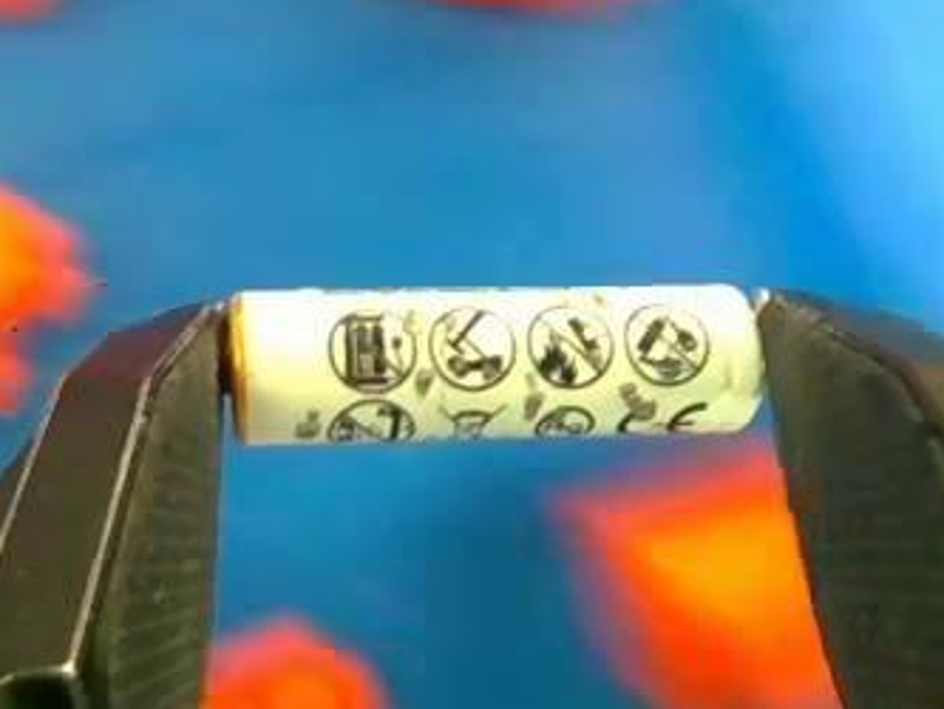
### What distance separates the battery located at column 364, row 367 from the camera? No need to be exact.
97 millimeters.

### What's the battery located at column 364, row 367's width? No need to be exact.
13 millimeters.

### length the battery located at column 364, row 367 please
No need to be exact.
47 millimeters.

